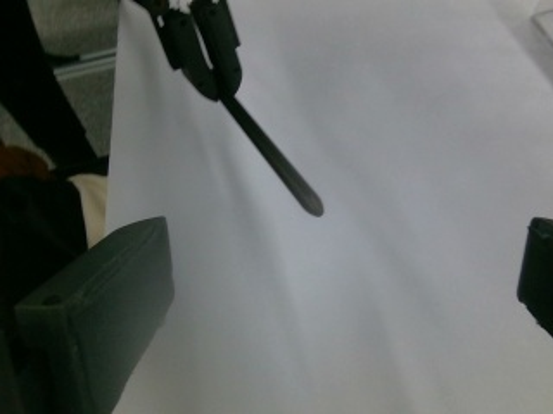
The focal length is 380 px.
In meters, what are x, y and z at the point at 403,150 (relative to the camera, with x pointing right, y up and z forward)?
(0.081, 0.036, 0.232)

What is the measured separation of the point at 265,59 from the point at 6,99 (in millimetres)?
342

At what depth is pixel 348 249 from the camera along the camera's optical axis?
0.209m

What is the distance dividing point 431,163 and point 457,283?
0.076 meters

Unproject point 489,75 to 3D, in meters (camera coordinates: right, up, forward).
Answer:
(0.149, 0.093, 0.248)

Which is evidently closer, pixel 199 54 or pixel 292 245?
pixel 199 54

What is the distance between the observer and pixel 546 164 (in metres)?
0.213

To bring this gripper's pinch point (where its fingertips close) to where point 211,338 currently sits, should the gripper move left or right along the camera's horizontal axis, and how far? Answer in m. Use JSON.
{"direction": "left", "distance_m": 0.052}

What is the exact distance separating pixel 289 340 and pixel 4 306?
0.613 ft

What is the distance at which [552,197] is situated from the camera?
0.667 ft

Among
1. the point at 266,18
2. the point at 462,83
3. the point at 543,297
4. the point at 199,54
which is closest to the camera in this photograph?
the point at 543,297

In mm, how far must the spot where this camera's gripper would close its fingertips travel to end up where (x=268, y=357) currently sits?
108

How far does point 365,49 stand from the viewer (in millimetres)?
276

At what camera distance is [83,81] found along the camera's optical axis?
1372mm

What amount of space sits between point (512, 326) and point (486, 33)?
0.700 ft

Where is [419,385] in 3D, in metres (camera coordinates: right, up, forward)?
(0.068, -0.086, 0.174)

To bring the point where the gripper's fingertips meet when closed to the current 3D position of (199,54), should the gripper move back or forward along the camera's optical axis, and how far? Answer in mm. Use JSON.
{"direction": "forward", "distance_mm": 54}

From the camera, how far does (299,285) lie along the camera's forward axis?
204 mm

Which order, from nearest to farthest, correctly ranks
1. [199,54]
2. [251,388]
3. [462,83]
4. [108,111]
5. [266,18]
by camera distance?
1. [199,54]
2. [251,388]
3. [462,83]
4. [266,18]
5. [108,111]

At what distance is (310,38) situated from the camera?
28.8 centimetres

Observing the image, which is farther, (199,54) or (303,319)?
(303,319)

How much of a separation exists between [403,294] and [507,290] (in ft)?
0.177

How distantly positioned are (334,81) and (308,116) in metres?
0.035

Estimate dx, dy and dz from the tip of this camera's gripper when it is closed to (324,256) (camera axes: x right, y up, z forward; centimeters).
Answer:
(0.8, -2.1, 9.9)

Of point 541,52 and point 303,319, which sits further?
point 541,52

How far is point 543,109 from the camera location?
0.230m

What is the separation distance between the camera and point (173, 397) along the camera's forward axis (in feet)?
0.619
